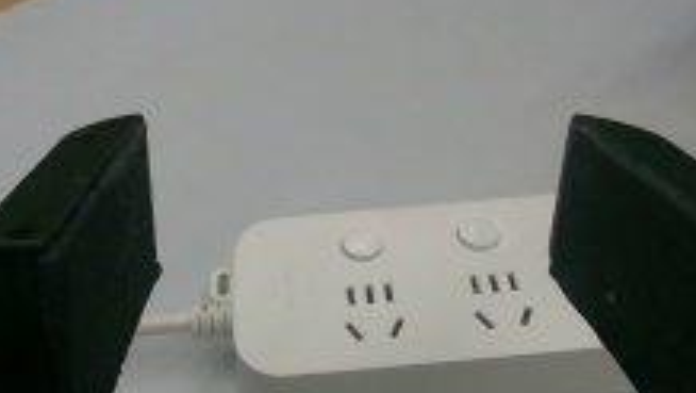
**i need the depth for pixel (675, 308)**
Estimated at 3.4 inches.

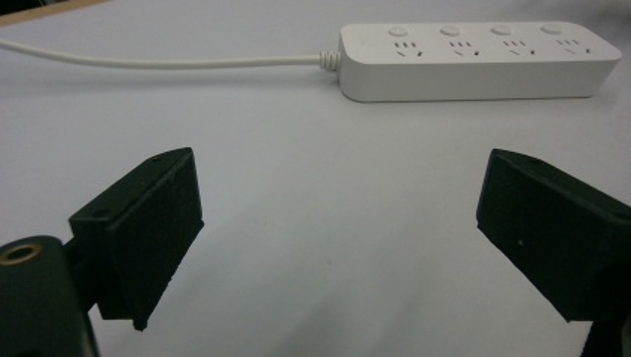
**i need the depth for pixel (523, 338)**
Estimated at 5.1 inches.

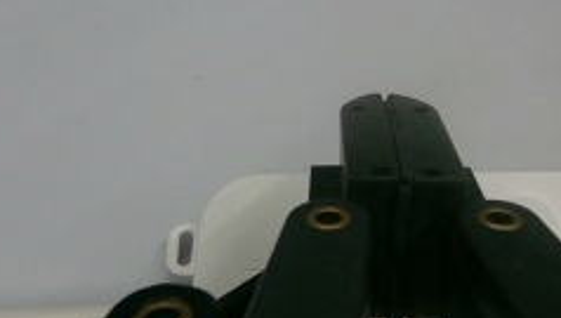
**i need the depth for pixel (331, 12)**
Estimated at 8.8 inches.

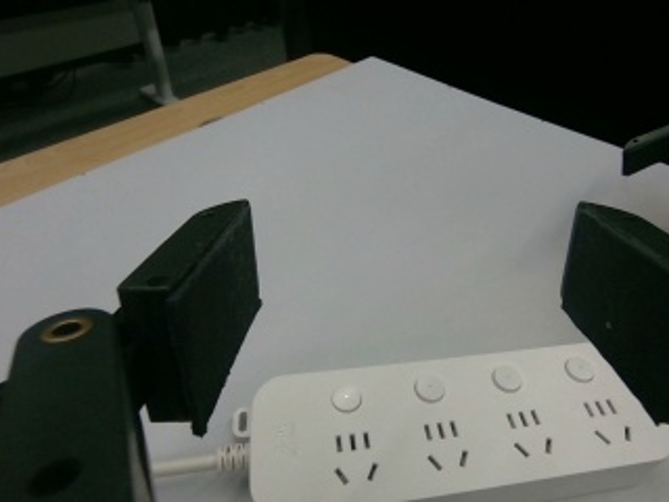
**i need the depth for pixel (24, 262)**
Estimated at 13.3 inches.

